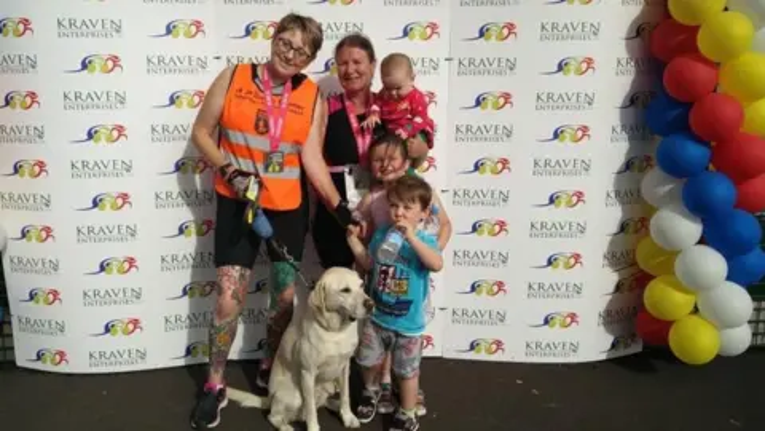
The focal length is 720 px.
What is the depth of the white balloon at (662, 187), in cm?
413.7
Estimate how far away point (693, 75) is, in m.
3.84
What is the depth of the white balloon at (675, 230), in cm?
400.8
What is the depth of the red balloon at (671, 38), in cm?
398.2
